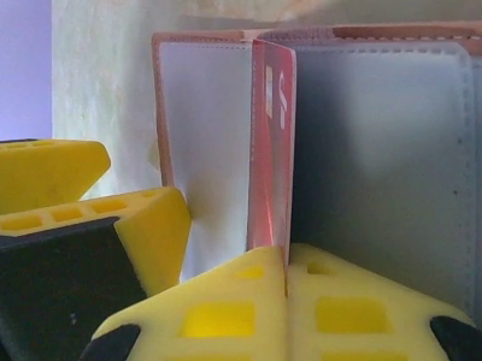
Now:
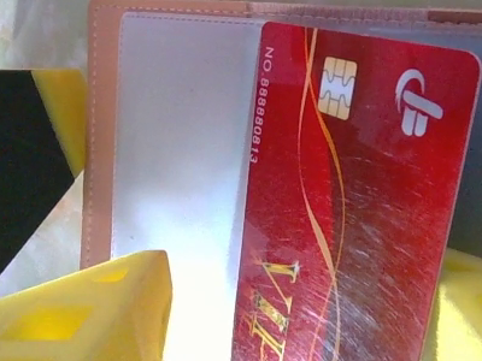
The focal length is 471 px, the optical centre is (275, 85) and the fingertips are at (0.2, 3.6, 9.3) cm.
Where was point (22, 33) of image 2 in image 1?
[127, 90]
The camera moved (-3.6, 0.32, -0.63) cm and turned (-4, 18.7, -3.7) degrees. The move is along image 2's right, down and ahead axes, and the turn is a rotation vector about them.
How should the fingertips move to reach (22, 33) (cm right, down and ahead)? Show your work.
Same point in image 1: (127, 90)
Lens distortion: small
Without the rotation = (127, 90) rotated by (4, -18.7, 3.7) degrees = (-69, 38)
Parallax in x = -69 − 22 = -91 px
Pixels from centre = -69 − 275 = -344 px
Depth = (focal length × move right − pixels from centre × move ahead) ÷ parallax = (471 × (-3.6) − (-344) × (-0.63)) ÷ (-91) = (-1695.6 − 216.72) ÷ (-91) = -1912.32 ÷ (-91) = 21.0 cm
Right of the camera ≈ -11.4 cm
Down from the camera ≈ -2.4 cm
From the fingertips = (right, down, depth) − fingertips = (-11.4, -2.4, 21.0) − (0.2, 3.6, 9.3) = (-11.6, -6.0, 11.7) cm
Between the fingers? no
